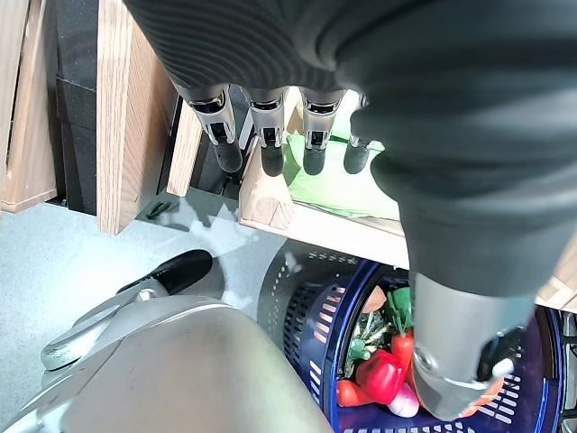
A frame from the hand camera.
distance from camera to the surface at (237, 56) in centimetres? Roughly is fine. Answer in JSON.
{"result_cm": 7}
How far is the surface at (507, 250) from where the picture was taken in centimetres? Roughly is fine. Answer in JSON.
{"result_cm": 5}
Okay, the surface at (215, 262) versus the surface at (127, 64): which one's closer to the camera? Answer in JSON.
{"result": "surface at (127, 64)"}
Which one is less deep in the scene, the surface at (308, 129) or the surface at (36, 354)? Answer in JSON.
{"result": "surface at (308, 129)"}
